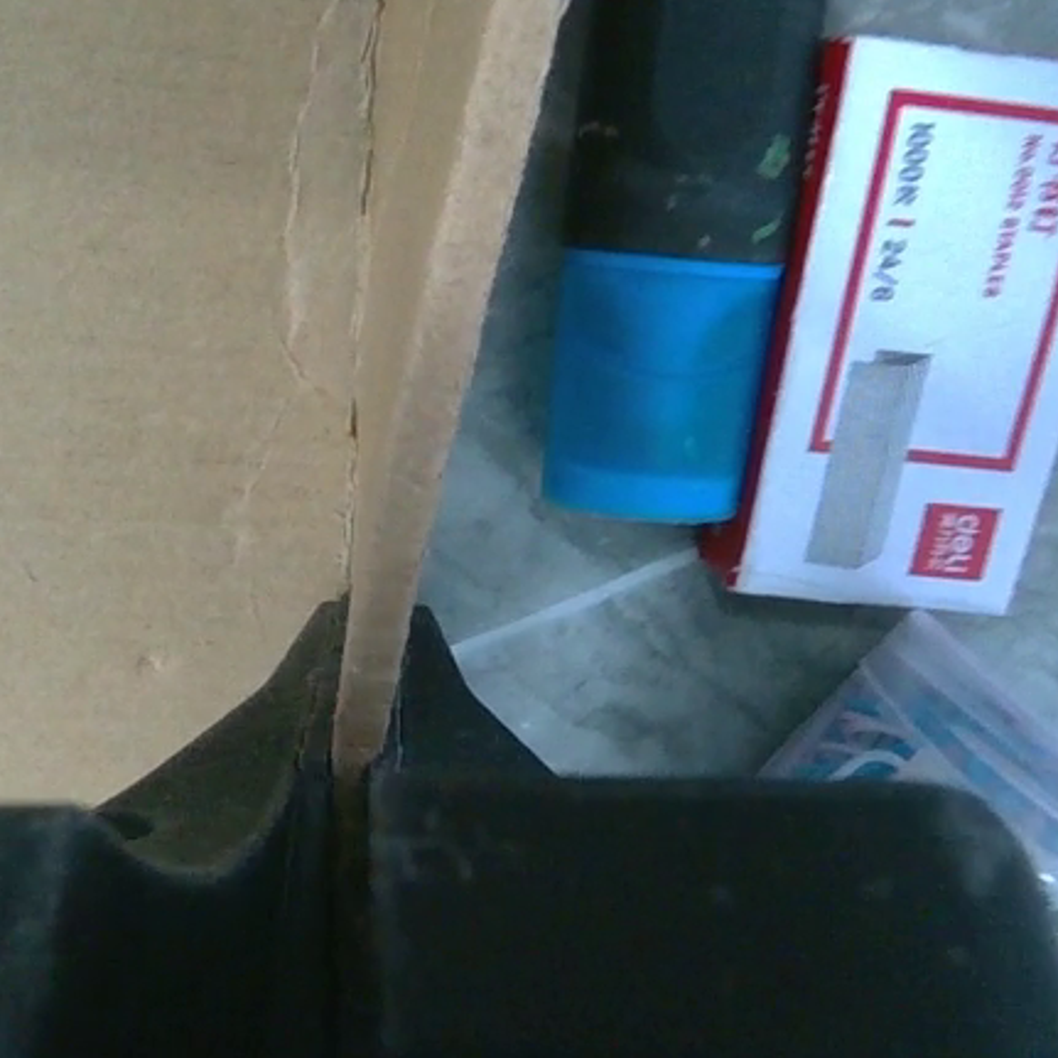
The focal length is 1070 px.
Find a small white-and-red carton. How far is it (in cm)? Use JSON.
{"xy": [978, 153], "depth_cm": 12.2}
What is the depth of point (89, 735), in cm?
15.9
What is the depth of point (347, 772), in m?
0.087
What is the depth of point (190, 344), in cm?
14.1
